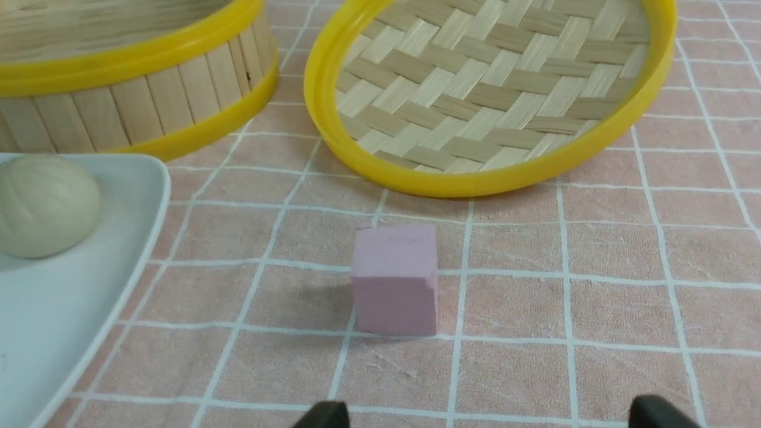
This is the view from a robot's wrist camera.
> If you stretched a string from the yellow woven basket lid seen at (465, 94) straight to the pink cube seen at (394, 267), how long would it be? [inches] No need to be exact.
approx 7 inches
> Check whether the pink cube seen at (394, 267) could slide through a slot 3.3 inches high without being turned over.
yes
